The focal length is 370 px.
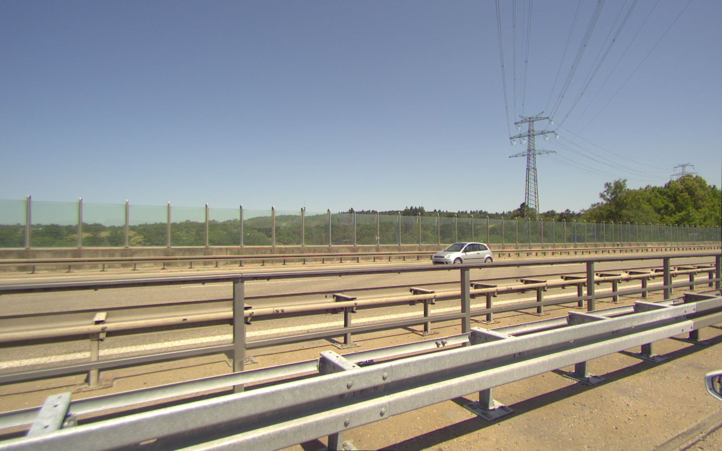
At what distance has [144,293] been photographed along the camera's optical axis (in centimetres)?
1000

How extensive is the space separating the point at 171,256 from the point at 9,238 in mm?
6926

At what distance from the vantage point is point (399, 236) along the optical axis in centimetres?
2897

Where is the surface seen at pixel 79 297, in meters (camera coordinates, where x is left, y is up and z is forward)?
(7.44, -1.73, 9.70)

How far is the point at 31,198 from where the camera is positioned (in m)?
17.8

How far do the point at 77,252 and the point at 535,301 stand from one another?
2106cm

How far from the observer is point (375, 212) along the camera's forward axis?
1101 inches

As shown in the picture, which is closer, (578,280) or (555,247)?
(578,280)

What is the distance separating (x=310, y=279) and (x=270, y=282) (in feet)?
5.07

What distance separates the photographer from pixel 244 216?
23088 millimetres

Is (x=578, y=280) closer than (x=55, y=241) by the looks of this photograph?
Yes

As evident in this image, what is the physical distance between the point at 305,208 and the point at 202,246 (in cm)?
684

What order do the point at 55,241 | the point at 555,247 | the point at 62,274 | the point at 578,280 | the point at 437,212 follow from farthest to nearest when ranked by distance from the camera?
the point at 555,247, the point at 437,212, the point at 55,241, the point at 62,274, the point at 578,280

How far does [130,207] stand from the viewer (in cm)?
1993

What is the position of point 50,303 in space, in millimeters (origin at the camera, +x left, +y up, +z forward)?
(7317, -1679, 8643)

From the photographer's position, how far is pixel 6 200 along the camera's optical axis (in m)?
17.5

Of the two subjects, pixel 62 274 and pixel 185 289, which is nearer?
pixel 185 289

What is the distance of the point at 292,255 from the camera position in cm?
2319

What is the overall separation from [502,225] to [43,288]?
3321cm

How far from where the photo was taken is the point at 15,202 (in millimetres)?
17566

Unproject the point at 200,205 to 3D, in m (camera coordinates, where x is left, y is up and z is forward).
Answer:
(9.56, 1.29, 21.77)

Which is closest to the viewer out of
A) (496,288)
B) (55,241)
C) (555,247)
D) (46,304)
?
(496,288)

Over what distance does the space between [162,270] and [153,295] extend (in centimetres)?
994
